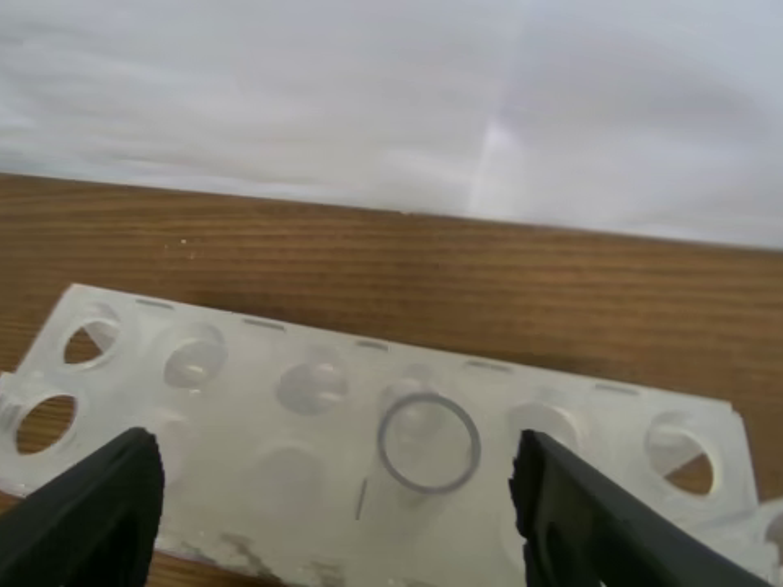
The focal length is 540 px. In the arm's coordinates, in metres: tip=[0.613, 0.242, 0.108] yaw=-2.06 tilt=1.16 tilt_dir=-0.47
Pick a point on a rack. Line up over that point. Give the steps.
Rack: at (354, 406)
Going straight down, the gripper lands at: (341, 509)
Offset right in the picture ≈ 0.003 m
Offset up in the picture ≈ 0.023 m
Picture right, in the arm's axes = (cos(yaw), sin(yaw)) = (cos(-2.06), sin(-2.06)) = (-0.470, -0.883)
Picture up, in the arm's axes = (-sin(yaw), cos(yaw)) = (0.883, -0.470)
Move = offset right × picture right + offset up × picture up = 0.003 × (-0.470, -0.883) + 0.023 × (0.883, -0.470) = (0.019, -0.013) m
Goal = tip + move = (0.613, 0.242) + (0.019, -0.013) = (0.632, 0.229) m
Length of the move = √(0.019² + (-0.013)²) = 0.023 m
Lined up to begin with (within 0.02 m)? 0.023 ≥ 0.02, so no
